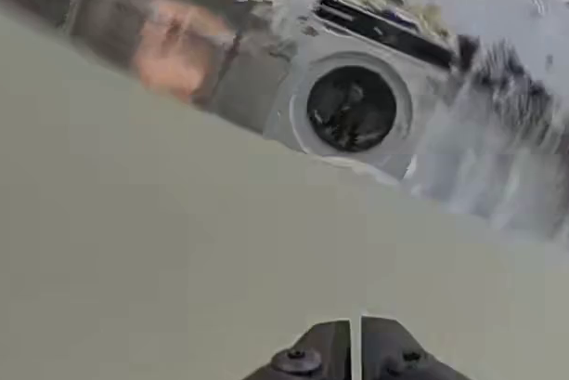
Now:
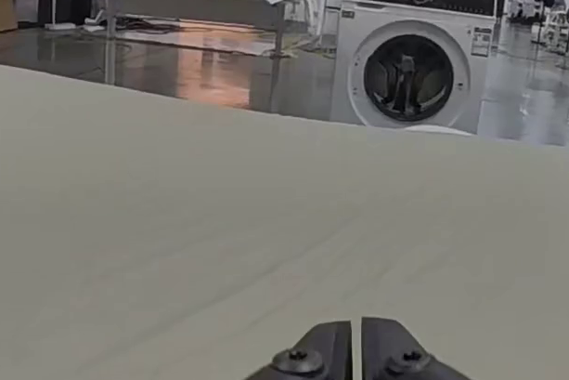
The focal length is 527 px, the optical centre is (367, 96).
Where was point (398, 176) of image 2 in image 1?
[296, 203]
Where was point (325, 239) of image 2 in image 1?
[200, 243]
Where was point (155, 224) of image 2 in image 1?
[49, 182]
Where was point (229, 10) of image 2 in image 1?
out of view
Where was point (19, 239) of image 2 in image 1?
out of view
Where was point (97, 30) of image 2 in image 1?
out of view
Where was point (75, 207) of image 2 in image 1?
out of view
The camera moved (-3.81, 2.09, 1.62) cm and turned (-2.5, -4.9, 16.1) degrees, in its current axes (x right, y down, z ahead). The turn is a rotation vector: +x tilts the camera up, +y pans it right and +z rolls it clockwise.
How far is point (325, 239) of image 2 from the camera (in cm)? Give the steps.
Same point in image 1: (200, 243)
Lens distortion: too large to triangulate
Depth: about 49.6 cm
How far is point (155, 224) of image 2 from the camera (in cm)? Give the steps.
Same point in image 1: (49, 182)
Lens distortion: too large to triangulate
Depth: about 47.3 cm
